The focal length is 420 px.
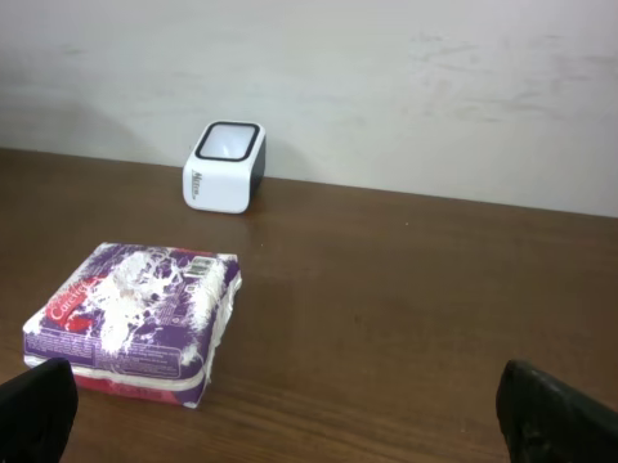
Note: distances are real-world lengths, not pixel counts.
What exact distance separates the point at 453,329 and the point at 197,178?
0.34 meters

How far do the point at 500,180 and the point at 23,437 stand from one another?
60.9 cm

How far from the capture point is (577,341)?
366 millimetres

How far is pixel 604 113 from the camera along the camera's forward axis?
52.2 centimetres

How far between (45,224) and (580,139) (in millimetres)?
674

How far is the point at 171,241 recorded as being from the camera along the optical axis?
1.558 ft

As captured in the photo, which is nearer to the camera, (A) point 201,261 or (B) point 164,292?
(B) point 164,292

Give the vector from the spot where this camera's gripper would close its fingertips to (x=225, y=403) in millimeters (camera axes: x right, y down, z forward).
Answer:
(-52, 86, 194)

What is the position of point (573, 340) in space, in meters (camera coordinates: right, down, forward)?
(0.224, 0.092, 0.368)

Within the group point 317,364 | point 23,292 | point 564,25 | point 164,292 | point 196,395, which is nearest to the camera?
point 196,395

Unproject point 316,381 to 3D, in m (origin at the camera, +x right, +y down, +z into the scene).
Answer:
(0.005, 0.111, 0.311)

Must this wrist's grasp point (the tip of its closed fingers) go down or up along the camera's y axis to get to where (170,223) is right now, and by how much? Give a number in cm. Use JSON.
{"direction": "up", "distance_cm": 4.5}

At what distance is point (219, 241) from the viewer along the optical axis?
48.0 cm

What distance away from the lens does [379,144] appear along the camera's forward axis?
1.951 feet

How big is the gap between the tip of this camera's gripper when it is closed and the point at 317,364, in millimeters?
241

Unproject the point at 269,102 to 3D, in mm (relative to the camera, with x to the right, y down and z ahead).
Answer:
(-57, -186, 596)

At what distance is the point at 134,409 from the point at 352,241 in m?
0.30

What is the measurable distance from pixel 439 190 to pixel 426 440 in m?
0.40

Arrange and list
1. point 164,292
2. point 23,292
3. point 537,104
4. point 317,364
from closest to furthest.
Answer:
point 164,292, point 317,364, point 23,292, point 537,104

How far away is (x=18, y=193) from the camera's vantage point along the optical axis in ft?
1.86

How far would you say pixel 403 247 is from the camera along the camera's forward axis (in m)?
0.49

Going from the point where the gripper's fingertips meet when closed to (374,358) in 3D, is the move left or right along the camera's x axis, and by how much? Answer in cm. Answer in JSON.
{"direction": "right", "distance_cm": 5.8}

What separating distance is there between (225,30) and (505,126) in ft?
1.28

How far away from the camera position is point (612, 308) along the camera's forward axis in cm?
41.1

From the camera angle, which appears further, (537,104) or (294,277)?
(537,104)

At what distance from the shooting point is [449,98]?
547 mm
